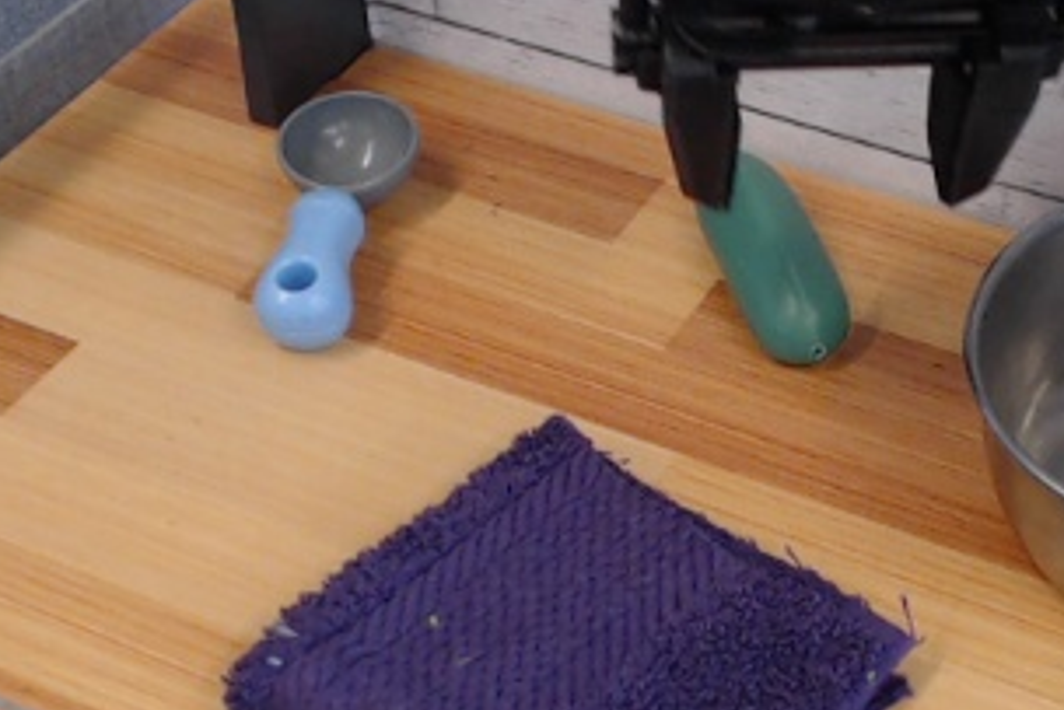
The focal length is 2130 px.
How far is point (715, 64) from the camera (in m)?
0.433
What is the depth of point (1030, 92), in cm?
44.7
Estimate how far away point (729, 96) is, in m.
0.440
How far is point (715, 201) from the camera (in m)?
0.472
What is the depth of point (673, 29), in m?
0.434
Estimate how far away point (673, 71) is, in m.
0.433
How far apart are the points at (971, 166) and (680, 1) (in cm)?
7.7
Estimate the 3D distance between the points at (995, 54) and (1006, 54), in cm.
0.3
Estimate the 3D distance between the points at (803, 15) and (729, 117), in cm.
2.6
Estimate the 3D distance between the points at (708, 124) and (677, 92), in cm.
1.2
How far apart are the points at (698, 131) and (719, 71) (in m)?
0.018
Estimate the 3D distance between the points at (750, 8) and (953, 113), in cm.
5.5
